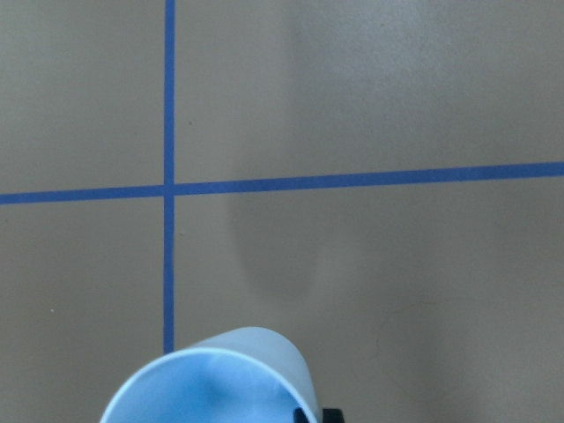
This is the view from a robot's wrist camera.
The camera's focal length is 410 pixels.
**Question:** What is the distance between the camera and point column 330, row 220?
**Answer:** 32.3 centimeters

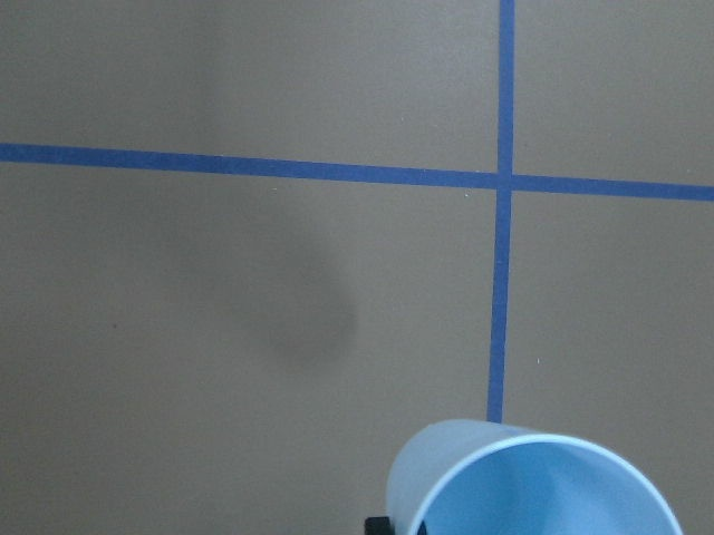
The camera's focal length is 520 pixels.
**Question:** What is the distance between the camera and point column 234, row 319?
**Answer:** 30.0 centimeters

